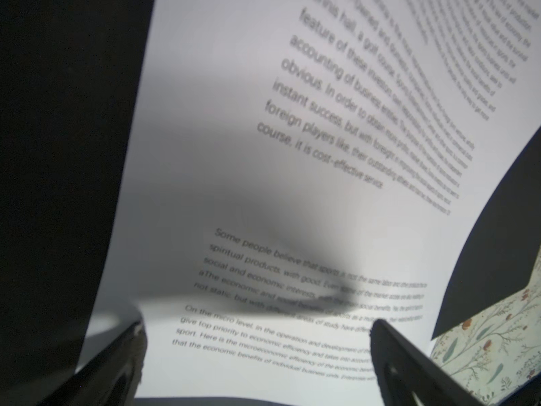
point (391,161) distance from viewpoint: 0.10 m
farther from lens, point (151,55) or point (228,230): point (228,230)
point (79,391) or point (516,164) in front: point (79,391)
